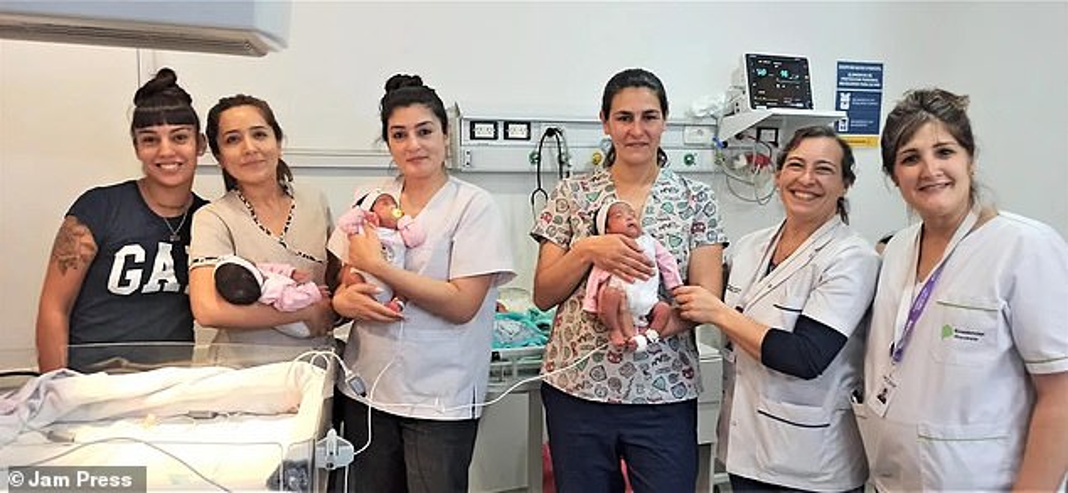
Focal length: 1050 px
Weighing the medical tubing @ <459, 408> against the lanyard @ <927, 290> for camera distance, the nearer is the lanyard.
